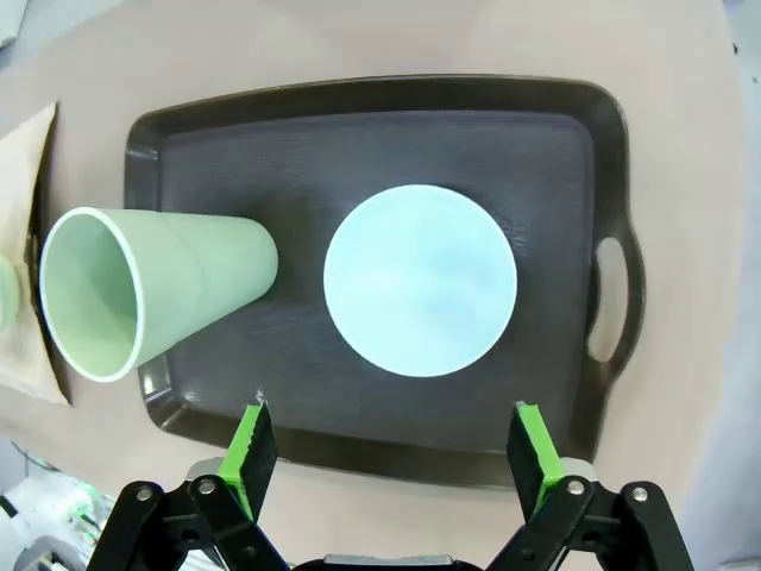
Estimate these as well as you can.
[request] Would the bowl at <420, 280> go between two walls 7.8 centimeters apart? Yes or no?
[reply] No.
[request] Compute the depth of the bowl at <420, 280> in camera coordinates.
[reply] 25.7 centimeters.
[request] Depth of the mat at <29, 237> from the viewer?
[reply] 36.2 centimeters.
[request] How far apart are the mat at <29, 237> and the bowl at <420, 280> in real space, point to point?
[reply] 43.7 centimeters.
